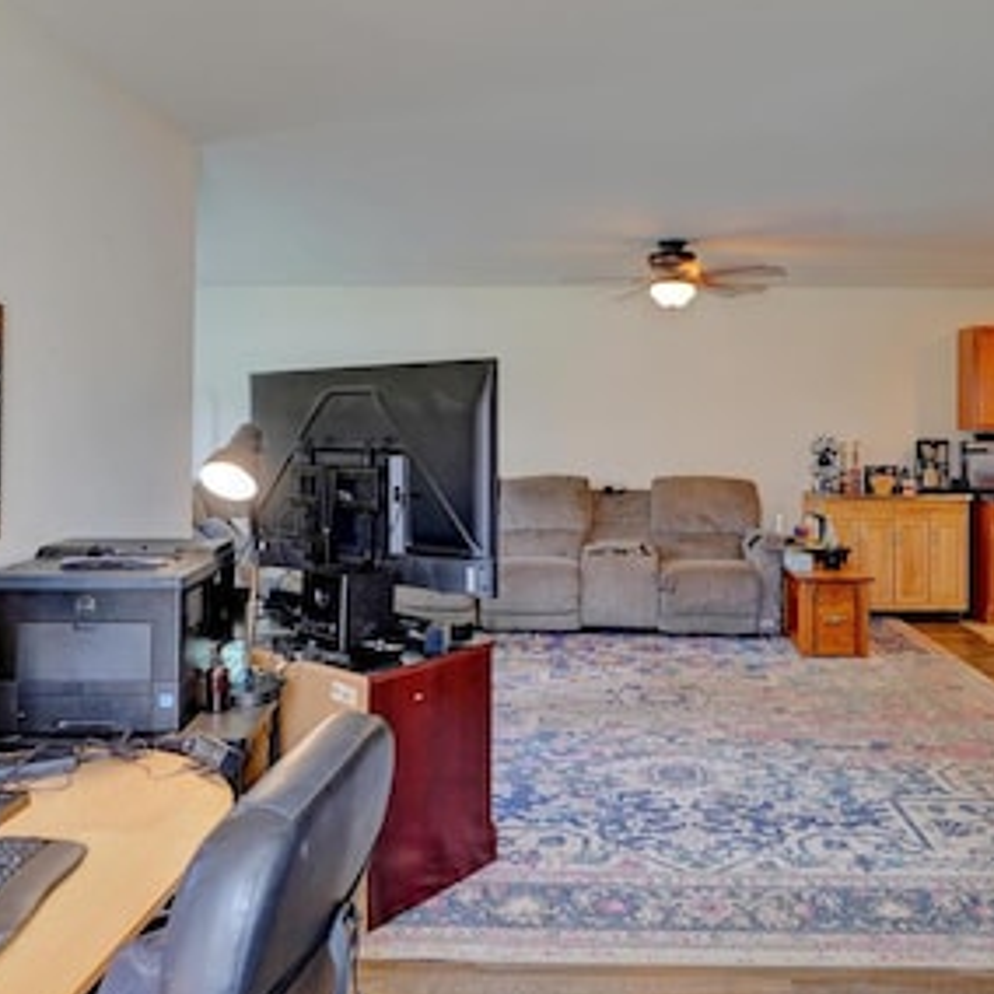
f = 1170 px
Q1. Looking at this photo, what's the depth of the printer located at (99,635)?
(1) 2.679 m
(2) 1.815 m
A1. 2

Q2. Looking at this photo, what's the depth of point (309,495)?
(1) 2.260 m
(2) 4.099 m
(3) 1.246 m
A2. 1

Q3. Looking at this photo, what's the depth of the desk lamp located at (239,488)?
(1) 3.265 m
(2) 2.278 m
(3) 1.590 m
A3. 2

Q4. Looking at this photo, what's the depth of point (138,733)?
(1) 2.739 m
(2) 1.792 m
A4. 2

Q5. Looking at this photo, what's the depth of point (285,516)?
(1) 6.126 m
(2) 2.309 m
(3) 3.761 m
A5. 2

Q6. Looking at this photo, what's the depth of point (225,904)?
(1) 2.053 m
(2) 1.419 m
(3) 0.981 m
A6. 3

